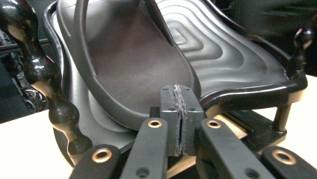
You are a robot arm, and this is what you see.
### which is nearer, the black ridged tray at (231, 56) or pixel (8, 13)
pixel (8, 13)

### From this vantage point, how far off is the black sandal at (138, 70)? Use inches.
6.1

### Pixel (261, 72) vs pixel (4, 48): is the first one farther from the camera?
no

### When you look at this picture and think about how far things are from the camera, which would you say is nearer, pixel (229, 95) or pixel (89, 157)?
pixel (89, 157)

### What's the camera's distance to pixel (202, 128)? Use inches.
2.7

